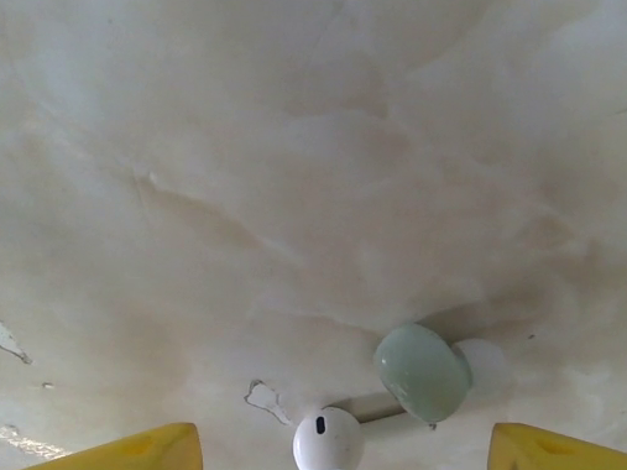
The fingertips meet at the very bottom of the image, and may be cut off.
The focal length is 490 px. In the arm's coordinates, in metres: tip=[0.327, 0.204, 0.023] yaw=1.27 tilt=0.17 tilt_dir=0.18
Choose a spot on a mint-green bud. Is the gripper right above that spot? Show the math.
Mint-green bud: at (423, 374)
Going straight down, the gripper lands at: (339, 384)
Gap right in the image: about 0.015 m
Gap up in the image: about 0.015 m
Image right, in the arm's axes = (cos(yaw), sin(yaw)) = (cos(1.27), sin(1.27)) = (0.296, 0.955)
Image up, in the arm's axes = (-sin(yaw), cos(yaw)) = (-0.955, 0.296)
Move = gap right * image right + gap up * image up = 0.015 * (0.296, 0.955) + 0.015 * (-0.955, 0.296) = (-0.010, 0.019) m
Goal = tip + move = (0.327, 0.204) + (-0.010, 0.019) = (0.317, 0.223) m
Distance to move = sqrt((-0.010)^2 + 0.019^2) = 0.021 m
Lined up (within 0.02 m)? 0.021 >= 0.02, so no
